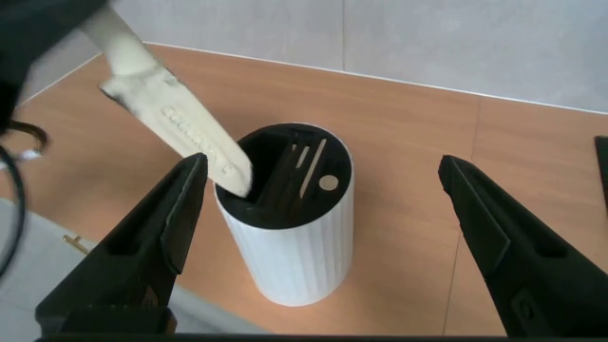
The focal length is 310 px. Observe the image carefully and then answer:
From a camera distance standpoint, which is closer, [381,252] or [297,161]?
[297,161]

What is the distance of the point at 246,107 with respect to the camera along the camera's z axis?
0.74 m

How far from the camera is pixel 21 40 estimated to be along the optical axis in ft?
0.56

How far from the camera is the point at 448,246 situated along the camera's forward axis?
460 millimetres

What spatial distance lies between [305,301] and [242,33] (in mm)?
671

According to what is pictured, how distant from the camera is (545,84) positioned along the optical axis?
1.898ft

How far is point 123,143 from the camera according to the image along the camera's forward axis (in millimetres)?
727

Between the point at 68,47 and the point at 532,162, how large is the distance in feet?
3.76

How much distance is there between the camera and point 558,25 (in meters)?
0.50

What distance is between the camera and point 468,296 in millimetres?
409

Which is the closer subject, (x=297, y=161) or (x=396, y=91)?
(x=297, y=161)

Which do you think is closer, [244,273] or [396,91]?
[244,273]

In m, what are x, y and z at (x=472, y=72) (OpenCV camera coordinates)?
(0.344, -0.197, 0.620)

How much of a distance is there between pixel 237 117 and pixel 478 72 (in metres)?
0.52

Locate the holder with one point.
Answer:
[289, 233]

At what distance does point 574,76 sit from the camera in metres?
0.55

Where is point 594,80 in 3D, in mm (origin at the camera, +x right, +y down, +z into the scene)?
(515, -159, 541)

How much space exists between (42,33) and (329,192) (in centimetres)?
24.2
